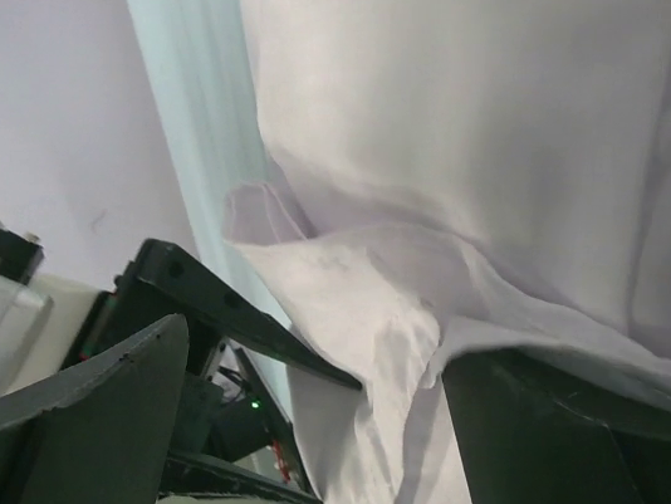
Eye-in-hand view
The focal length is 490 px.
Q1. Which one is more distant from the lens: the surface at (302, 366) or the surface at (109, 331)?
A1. the surface at (302, 366)

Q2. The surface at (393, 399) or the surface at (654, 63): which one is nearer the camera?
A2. the surface at (654, 63)

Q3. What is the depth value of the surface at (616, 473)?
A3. approx. 6.2 cm

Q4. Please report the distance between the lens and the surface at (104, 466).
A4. approx. 8.9 cm

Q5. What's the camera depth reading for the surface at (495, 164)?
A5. approx. 10.6 cm

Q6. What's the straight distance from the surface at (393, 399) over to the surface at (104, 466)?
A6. approx. 9.1 cm

